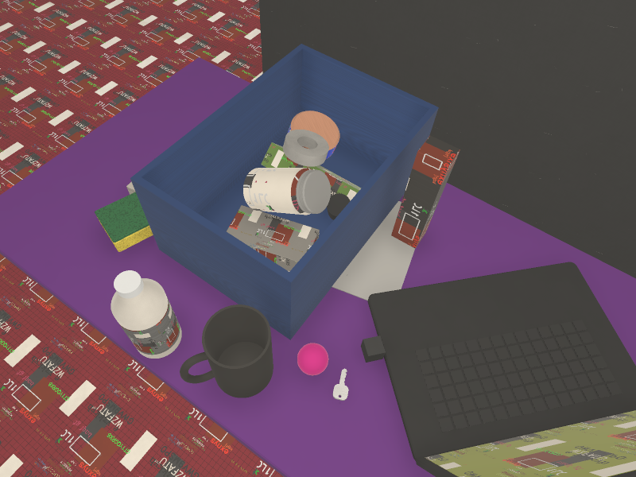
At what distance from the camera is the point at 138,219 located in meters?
0.746

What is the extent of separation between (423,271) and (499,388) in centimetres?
20.5

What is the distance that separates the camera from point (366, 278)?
0.745 m

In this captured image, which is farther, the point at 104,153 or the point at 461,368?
the point at 104,153

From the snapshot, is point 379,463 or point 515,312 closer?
point 379,463

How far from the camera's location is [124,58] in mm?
2143

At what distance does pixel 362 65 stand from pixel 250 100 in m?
0.441

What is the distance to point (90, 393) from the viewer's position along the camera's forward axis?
4.293ft

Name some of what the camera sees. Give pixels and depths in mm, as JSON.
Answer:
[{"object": "laptop", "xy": [510, 376], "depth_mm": 655}, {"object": "key", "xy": [341, 388], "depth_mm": 644}, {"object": "box", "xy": [424, 190], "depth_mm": 676}]

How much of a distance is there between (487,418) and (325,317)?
0.839ft

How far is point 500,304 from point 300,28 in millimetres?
787

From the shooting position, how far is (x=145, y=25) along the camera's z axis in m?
2.293

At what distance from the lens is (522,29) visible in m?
0.835

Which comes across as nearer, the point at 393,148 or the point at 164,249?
the point at 164,249

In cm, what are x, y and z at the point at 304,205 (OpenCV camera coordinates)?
(-1.8, -4.3, 62.3)

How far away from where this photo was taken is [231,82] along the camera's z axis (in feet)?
3.280

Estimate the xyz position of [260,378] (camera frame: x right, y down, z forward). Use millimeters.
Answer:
(-73, 177, 600)

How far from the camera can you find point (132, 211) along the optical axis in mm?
754
